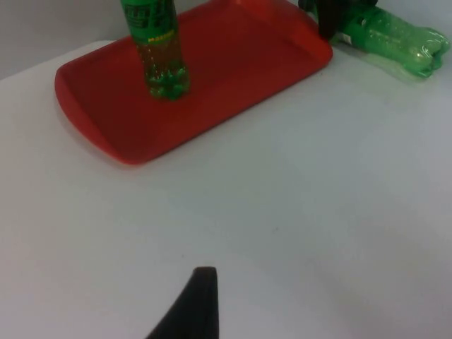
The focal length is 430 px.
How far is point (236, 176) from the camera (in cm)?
51.5
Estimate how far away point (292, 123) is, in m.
0.564
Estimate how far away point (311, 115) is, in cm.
57.0
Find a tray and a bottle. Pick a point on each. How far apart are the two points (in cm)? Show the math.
Tray: pixel (248, 49), depth ≈ 67.1 cm
Bottle: pixel (151, 18), depth ≈ 50.7 cm
Gap across the image ≈ 12.2 cm
Depth gap = 67.1 - 50.7 = 16.4 cm
Distance = √(gap across the image² + depth gap²) = √(12.2² + 16.4²) = 20.4 cm
